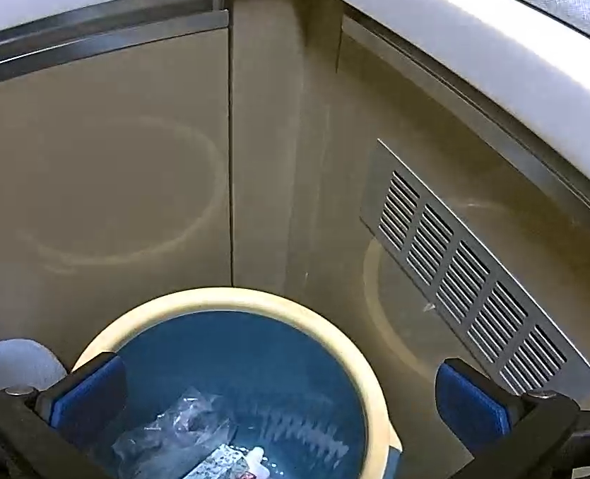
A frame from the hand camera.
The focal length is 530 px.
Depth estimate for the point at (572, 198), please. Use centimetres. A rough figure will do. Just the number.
24
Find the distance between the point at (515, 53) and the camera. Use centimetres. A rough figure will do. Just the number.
22
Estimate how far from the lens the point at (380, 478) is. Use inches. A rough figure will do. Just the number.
16
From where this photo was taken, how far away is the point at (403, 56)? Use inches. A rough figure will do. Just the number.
13
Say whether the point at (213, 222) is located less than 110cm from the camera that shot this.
yes
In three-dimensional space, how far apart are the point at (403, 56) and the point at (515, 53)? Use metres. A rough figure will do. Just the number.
0.11
